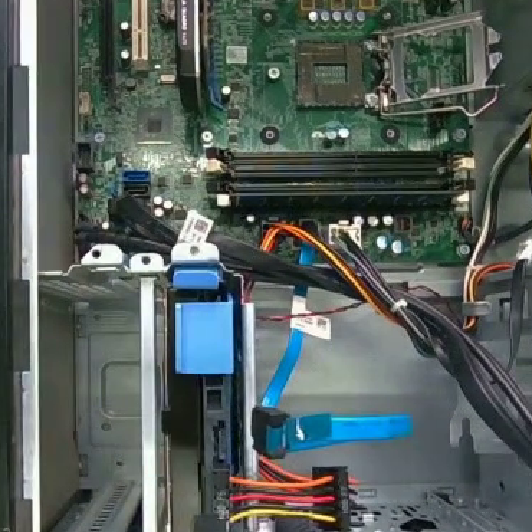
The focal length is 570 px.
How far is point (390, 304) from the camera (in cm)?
29.5
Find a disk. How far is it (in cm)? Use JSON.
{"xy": [200, 337], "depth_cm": 21.0}
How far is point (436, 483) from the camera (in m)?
0.367
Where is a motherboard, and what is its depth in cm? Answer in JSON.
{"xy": [334, 58], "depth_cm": 35.5}
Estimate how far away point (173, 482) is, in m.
0.214
